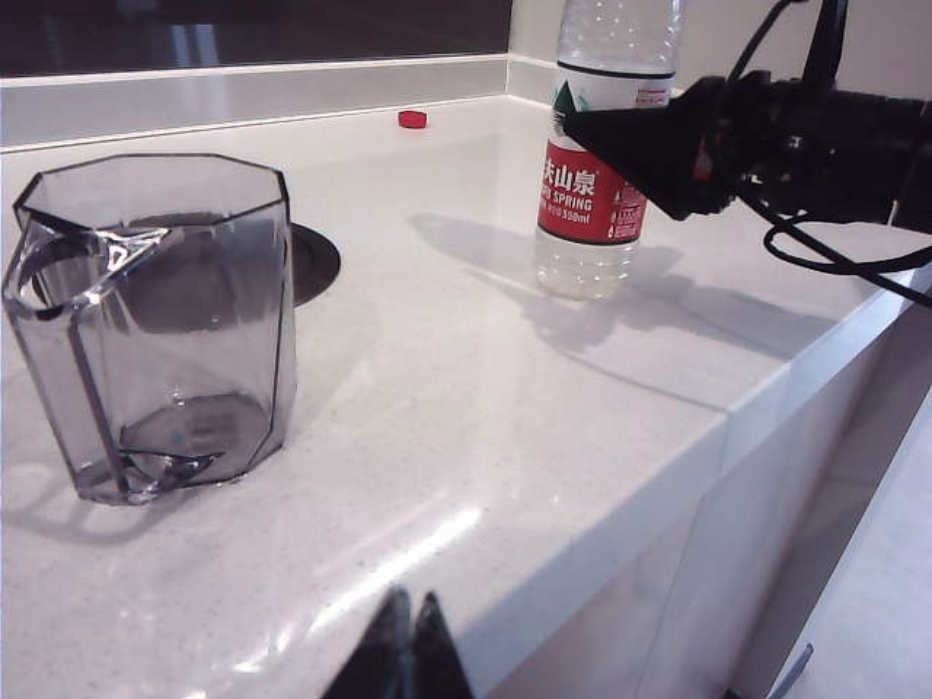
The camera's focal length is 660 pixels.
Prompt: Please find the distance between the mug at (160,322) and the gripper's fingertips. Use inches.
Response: About 5.3 inches straight-line.

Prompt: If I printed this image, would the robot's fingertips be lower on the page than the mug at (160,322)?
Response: Yes.

